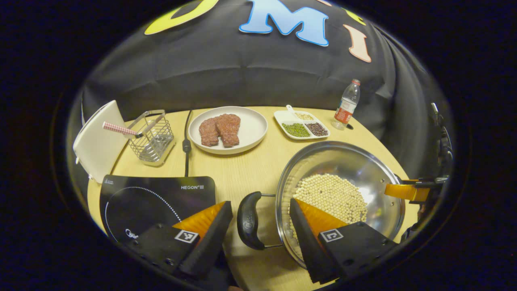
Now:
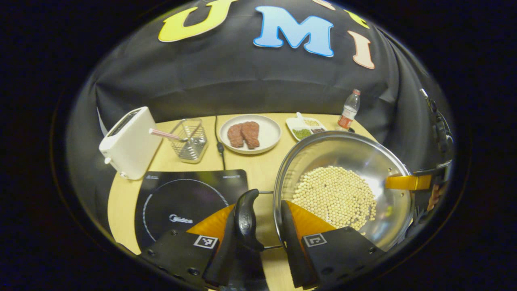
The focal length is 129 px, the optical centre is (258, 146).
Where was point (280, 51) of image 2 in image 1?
[269, 38]
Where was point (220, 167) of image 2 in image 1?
[183, 172]
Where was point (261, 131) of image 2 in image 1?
[242, 126]
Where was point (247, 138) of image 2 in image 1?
[223, 134]
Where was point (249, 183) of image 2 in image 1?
[221, 193]
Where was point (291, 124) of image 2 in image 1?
[280, 117]
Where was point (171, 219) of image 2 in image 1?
[127, 233]
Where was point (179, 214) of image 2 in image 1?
[132, 232]
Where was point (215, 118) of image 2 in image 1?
[189, 111]
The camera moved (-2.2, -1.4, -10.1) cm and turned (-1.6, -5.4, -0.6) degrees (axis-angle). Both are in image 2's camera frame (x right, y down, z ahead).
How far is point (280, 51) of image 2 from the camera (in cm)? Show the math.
Match in image 1: (269, 38)
Lens distortion: too large to triangulate
Depth by eye ≈ 36.3 cm
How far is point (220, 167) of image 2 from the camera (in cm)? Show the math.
Match in image 1: (183, 172)
Lens distortion: too large to triangulate
Depth by eye ≈ 34.4 cm
